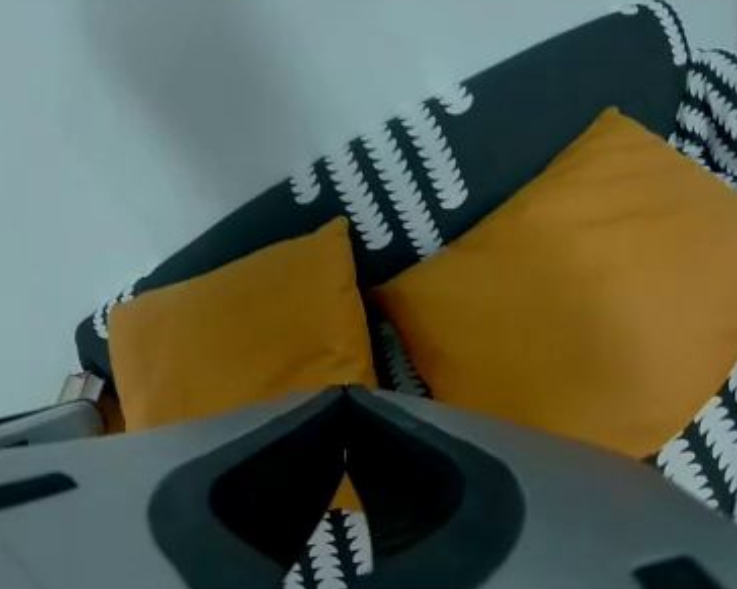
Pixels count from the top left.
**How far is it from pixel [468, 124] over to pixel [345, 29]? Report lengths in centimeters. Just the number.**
22.3

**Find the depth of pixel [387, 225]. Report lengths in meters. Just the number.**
0.464

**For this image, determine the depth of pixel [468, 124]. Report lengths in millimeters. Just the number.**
389

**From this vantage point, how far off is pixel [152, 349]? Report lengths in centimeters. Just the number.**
43.3

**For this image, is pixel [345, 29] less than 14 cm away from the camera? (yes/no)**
no

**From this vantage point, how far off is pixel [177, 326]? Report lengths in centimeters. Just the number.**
41.8

